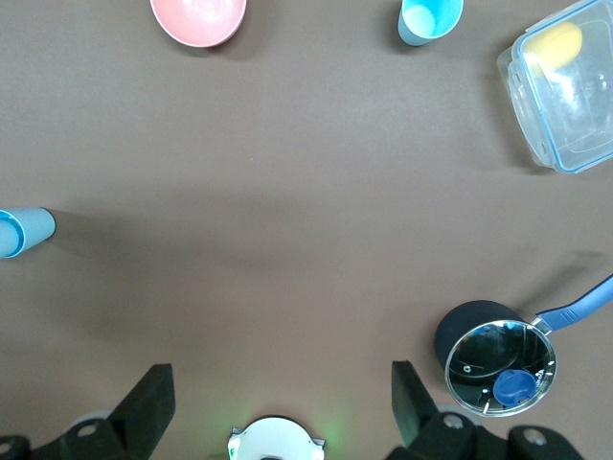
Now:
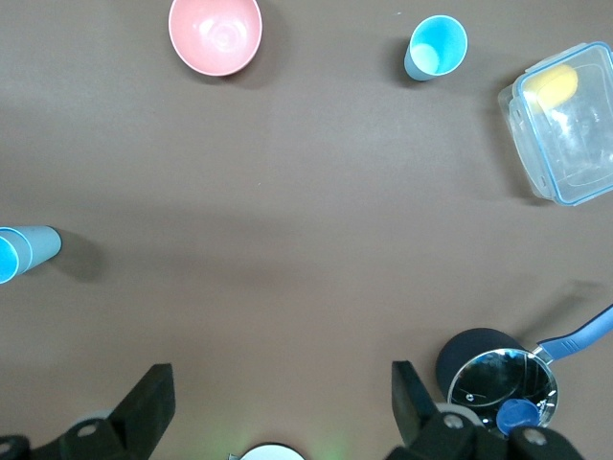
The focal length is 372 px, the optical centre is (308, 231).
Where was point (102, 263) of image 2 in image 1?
[98, 243]
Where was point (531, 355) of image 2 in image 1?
[529, 326]
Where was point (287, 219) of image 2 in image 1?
[281, 195]
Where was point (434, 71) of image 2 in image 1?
[429, 34]
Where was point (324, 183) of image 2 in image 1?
[317, 157]
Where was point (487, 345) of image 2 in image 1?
[485, 317]
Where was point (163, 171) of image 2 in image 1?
[153, 148]
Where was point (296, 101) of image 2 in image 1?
[286, 71]
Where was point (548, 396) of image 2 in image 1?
[546, 365]
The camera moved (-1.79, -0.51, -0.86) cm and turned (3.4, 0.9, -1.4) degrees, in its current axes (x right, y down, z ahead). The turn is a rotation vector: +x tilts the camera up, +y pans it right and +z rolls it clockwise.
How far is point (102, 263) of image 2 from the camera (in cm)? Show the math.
Match in image 1: (98, 243)
Lens distortion: small
Without the rotation = (98, 243) rotated by (-3.4, -0.9, 1.4) degrees = (89, 260)
Shift in x = 89 - 102 = -13 px
Pixels from centre = 89 - 308 = -219 px
Depth = (focal length * move right - pixels from centre * move ahead) / shift = (372 * (-1.79) - (-219) * (-0.86)) / (-13) = (-665.88 - 188.34) / (-13) = -854.22 / (-13) = 65.7 cm
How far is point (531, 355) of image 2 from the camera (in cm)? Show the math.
Match in image 1: (529, 326)
Lens distortion: small
Without the rotation = (529, 326) rotated by (-3.4, -0.9, 1.4) degrees = (522, 354)
Shift in x = 522 - 531 = -9 px, too small to triangulate
Estimated depth ≈ 57.1 cm
